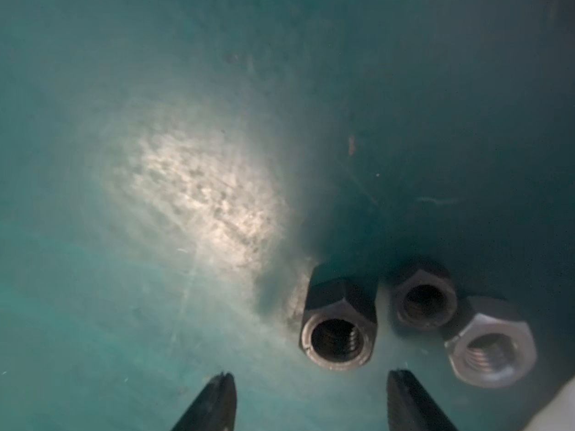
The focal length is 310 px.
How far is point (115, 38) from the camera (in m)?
0.088
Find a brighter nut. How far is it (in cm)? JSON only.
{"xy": [489, 341], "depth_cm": 9.9}
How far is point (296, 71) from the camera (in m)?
0.085
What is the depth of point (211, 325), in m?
0.116
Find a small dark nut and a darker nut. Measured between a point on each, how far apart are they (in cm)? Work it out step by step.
Small dark nut: at (422, 286), depth ≈ 9.7 cm
Darker nut: at (339, 320), depth ≈ 10.2 cm
Gap in the image plane ≈ 2.8 cm
Depth gap = 10.2 − 9.7 = 0.5 cm
Total distance = √(gap in the image plane² + depth gap²) = √(2.8² + 0.5²) = 2.8 cm
